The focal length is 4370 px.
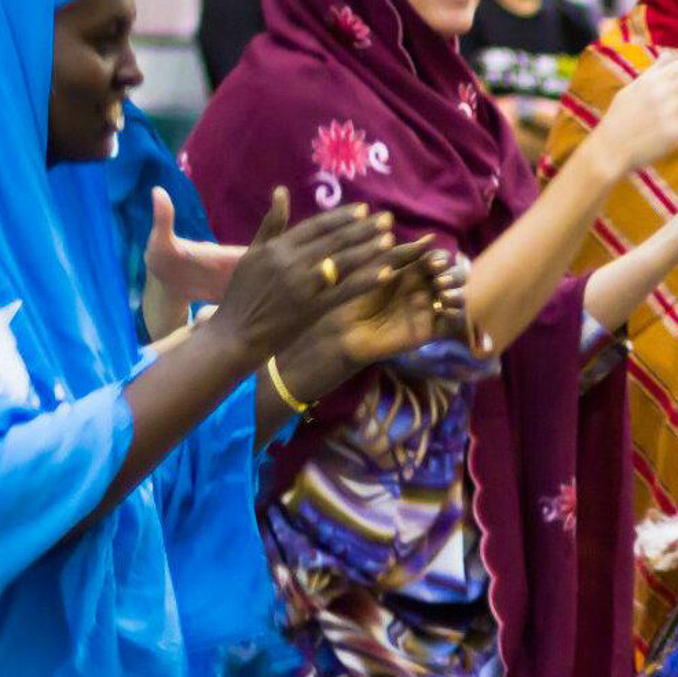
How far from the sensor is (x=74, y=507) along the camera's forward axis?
4.02m

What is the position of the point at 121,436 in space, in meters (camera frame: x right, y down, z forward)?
(-0.20, 0.09, 4.06)

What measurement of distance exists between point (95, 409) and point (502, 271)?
1292 mm

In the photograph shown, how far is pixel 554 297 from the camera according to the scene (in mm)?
5688

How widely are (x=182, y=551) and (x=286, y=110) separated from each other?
43.3 inches

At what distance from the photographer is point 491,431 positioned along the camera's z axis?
5.64 m

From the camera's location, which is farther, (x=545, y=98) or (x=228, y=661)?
(x=545, y=98)

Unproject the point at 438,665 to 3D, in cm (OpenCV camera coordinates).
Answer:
(13, 42, 554)

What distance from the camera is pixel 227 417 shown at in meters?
4.69

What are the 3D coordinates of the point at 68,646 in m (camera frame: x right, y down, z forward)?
(-0.26, 0.30, 4.23)

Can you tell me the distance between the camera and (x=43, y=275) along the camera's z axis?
170 inches

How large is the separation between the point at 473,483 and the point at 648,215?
90cm

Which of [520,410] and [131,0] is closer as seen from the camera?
[131,0]

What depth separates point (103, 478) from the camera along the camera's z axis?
4046 millimetres

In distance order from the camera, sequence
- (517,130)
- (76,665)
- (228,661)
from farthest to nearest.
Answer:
(517,130) → (228,661) → (76,665)

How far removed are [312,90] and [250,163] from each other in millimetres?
129

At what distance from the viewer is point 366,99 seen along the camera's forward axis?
18.5ft

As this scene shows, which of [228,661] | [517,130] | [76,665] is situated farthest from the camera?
[517,130]

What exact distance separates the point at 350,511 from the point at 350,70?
59cm

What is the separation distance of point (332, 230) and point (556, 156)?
236cm

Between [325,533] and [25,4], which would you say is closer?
[25,4]

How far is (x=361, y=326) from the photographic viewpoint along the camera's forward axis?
471 cm

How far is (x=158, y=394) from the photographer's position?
13.5 ft
